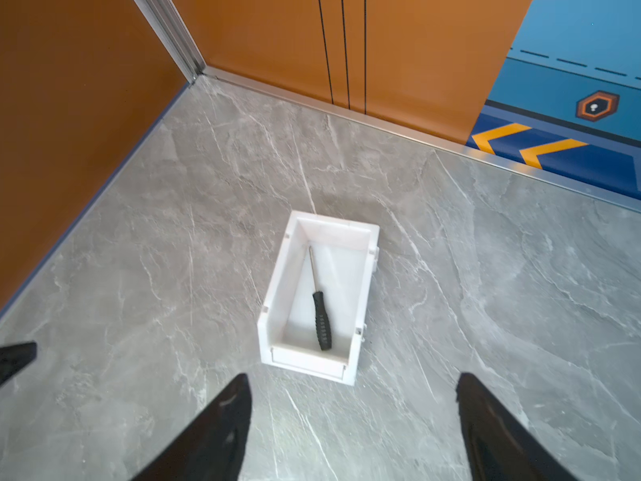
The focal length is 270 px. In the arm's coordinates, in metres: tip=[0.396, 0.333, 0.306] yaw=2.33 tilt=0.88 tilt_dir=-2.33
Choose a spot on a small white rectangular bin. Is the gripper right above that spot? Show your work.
Small white rectangular bin: pixel (343, 241)
Where the gripper would land: (367, 365)
Offset right in the picture ≈ -0.032 m
Offset up in the picture ≈ 0.155 m
Picture right, in the arm's axes = (cos(yaw), sin(yaw)) = (cos(2.33), sin(2.33)) = (-0.688, 0.725)
Picture up, in the arm's axes = (-sin(yaw), cos(yaw)) = (-0.725, -0.688)
Move = offset right × picture right + offset up × picture up = -0.032 × (-0.688, 0.725) + 0.155 × (-0.725, -0.688) = (-0.090, -0.130) m
New position = tip + move = (0.396, 0.333) + (-0.090, -0.130) = (0.306, 0.203) m
Length of the move = √((-0.090)² + (-0.130)²) = 0.158 m
Lined up (within 0.02 m)? 0.158 ≥ 0.02, so no
